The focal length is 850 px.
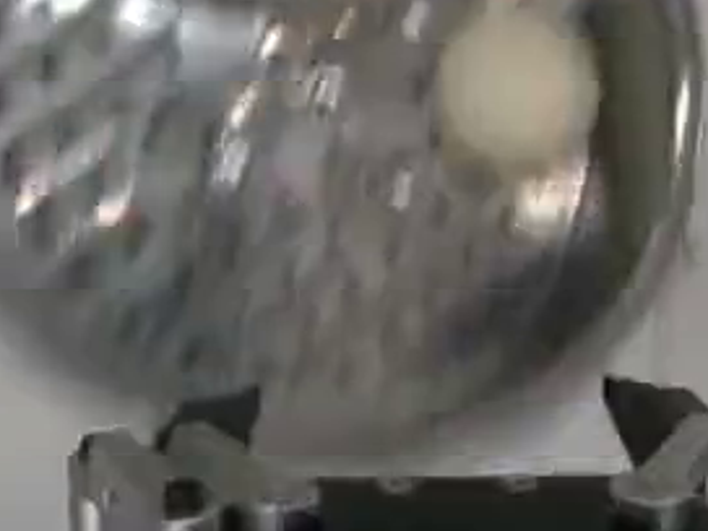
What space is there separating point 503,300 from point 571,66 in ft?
0.340

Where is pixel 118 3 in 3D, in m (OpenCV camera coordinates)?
(-0.090, -0.101, 0.324)

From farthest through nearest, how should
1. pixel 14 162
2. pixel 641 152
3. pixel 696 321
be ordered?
pixel 696 321 → pixel 641 152 → pixel 14 162

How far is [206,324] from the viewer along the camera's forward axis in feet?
1.077

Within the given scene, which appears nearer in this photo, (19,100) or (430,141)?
(19,100)

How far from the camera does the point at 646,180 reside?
1.100 ft

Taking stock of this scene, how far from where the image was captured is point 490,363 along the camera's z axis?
35.5cm

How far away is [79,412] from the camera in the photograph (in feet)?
1.474

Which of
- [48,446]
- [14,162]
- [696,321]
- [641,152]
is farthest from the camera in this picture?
[696,321]

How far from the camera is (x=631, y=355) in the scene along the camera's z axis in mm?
563

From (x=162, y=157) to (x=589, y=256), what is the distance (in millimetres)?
177

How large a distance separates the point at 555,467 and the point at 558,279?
217mm

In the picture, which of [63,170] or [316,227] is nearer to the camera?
[63,170]

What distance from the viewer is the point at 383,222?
0.355 m

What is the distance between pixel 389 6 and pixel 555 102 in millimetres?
85

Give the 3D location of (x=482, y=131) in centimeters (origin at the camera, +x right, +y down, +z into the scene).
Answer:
(5.3, -5.5, 34.3)

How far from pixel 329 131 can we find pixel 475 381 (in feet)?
0.390

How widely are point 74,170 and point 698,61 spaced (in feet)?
0.801

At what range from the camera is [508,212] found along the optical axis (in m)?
0.372

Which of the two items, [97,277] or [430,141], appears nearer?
[97,277]

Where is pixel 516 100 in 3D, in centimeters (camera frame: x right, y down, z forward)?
(6.6, -6.7, 33.6)

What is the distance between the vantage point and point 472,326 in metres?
0.366

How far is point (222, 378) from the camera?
33.0cm
